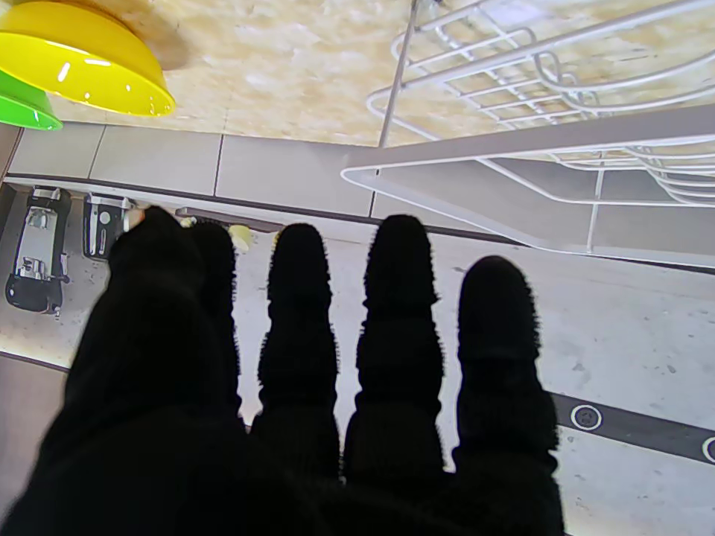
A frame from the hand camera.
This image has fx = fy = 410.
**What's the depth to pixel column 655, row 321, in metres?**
0.489 metres

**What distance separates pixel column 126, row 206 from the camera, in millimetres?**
608 millimetres

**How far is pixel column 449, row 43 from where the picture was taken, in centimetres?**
27.3 centimetres

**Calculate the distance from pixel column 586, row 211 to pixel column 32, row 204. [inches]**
32.8 inches

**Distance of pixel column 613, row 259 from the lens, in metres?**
0.496 metres

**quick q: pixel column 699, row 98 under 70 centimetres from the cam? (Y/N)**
Y

